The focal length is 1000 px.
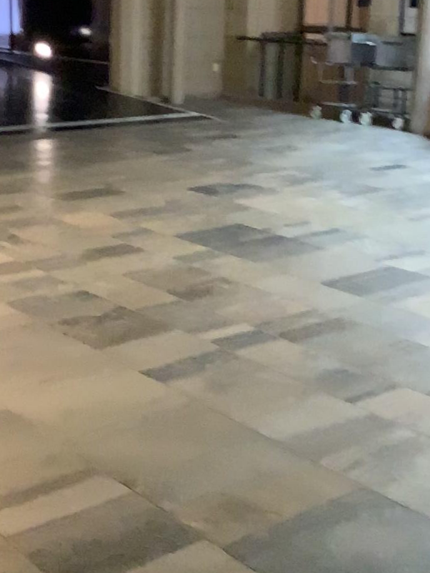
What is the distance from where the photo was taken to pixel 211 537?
9.48 ft

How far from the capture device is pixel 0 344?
167 inches

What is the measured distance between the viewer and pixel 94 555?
9.04 feet

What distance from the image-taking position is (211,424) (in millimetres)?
3600

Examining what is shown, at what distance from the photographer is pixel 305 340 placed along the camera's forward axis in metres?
4.46

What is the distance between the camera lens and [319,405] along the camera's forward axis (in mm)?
3794

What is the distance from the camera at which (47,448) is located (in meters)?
3.35
